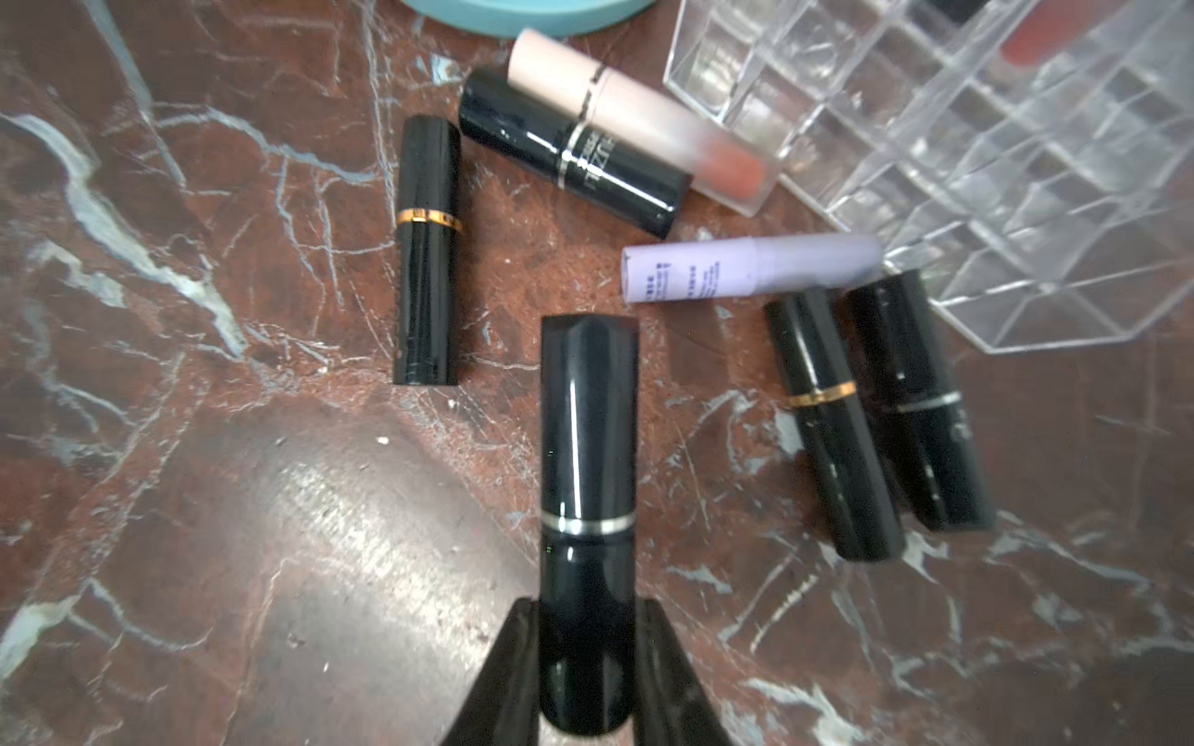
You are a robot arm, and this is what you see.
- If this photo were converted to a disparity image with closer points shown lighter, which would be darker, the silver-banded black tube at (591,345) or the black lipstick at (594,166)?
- the black lipstick
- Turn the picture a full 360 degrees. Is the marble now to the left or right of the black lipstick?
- left
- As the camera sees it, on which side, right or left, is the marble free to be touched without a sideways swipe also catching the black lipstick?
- left
